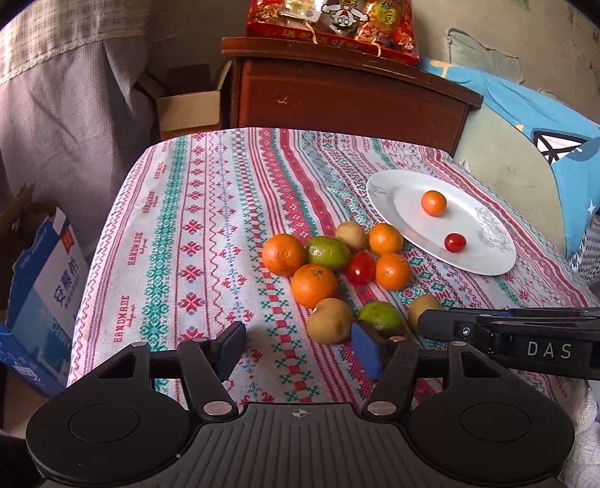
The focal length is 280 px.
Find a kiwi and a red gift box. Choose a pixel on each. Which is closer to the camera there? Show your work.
Kiwi: pixel (330, 320), depth ≈ 15.7 cm
Red gift box: pixel (330, 22), depth ≈ 43.8 cm
Compare the depths: 15.7 < 43.8
Closer to the camera: kiwi
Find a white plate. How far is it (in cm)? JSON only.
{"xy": [408, 222], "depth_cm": 28.6}
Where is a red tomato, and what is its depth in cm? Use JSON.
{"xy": [360, 267], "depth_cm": 21.1}
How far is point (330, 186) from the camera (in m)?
0.324
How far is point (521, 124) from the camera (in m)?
0.338
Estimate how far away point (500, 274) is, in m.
0.231
